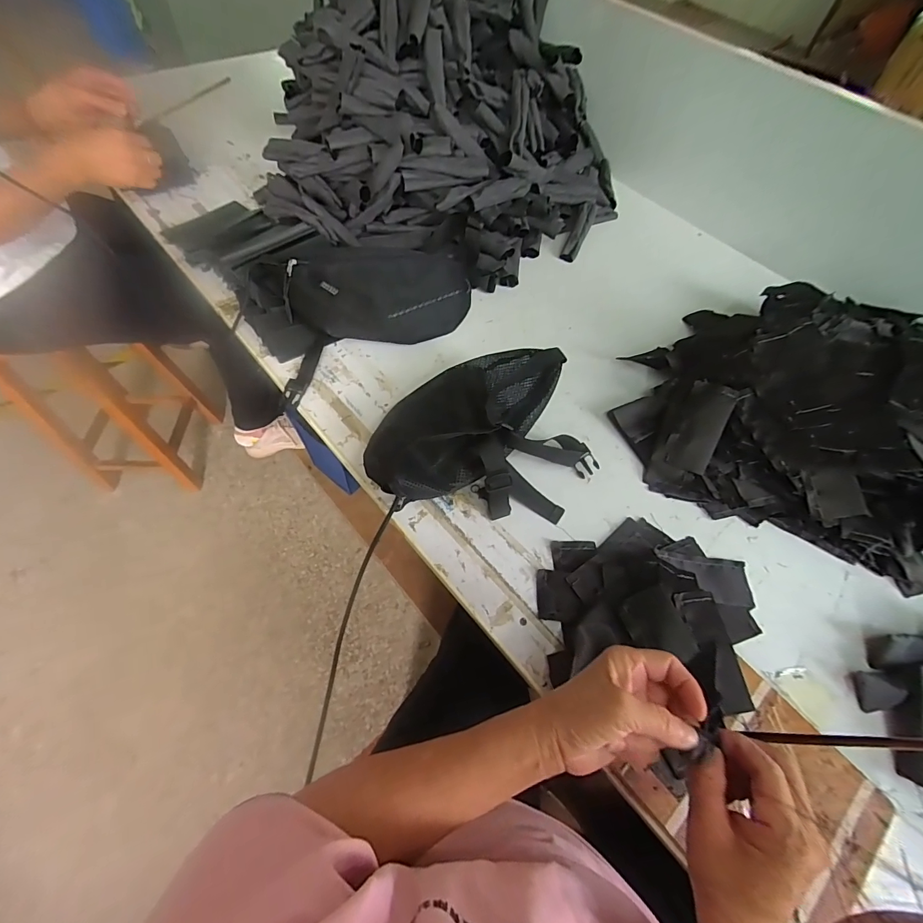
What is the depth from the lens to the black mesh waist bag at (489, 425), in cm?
50.8
